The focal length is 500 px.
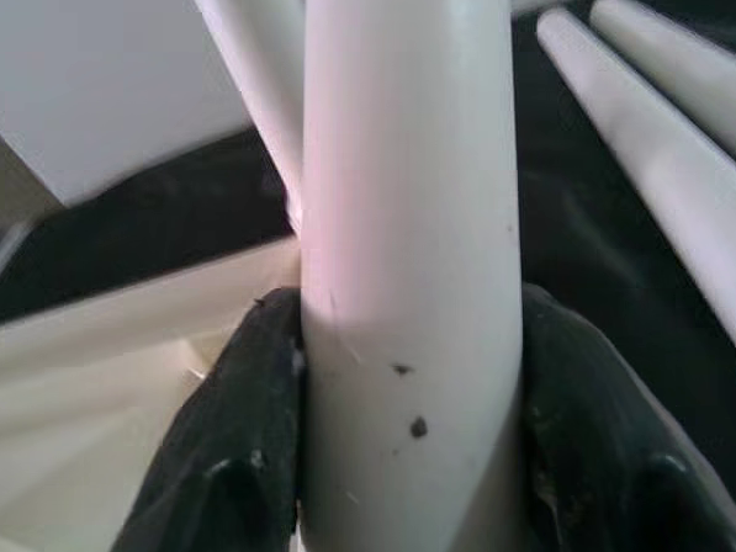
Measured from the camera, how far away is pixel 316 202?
0.07m

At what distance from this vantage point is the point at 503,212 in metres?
0.07

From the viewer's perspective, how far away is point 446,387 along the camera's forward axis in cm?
6.4

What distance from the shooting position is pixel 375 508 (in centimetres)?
6.5

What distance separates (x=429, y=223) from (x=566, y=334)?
0.081 feet

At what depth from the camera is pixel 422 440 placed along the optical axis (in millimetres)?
64

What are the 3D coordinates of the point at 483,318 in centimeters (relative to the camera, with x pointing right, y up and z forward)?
(1.6, -0.6, 6.8)

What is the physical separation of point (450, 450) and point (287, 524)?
0.02 meters

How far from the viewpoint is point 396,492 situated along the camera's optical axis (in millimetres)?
64

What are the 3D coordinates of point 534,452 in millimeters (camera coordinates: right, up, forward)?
(23, -24, 69)

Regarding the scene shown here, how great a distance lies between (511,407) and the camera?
69mm

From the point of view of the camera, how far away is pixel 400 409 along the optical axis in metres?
0.06

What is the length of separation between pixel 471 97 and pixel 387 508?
0.06 metres

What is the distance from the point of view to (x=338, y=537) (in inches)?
2.68

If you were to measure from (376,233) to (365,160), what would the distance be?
1.0 centimetres

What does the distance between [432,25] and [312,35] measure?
0.74 inches

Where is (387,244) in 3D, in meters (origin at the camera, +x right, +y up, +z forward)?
(0.003, 0.004, 0.067)
